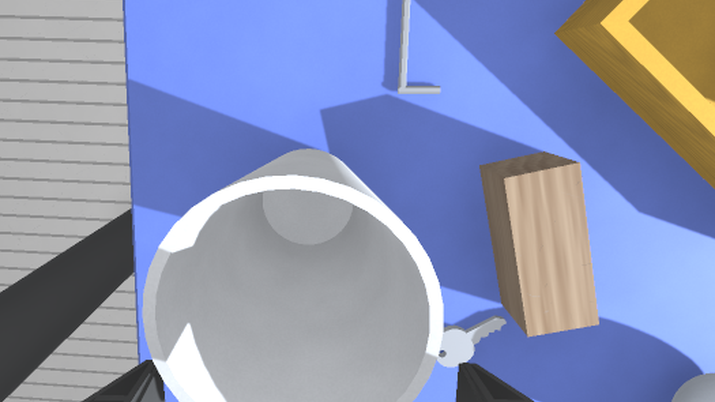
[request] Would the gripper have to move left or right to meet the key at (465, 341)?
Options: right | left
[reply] right
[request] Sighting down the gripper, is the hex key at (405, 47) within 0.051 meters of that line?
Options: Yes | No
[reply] No
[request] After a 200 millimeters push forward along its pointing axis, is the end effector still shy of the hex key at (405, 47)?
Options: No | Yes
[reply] No
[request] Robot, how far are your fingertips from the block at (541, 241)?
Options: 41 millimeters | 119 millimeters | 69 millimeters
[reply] 119 millimeters
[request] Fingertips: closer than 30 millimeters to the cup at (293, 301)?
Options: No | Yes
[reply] No
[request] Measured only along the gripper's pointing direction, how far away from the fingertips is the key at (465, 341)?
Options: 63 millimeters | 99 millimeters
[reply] 99 millimeters
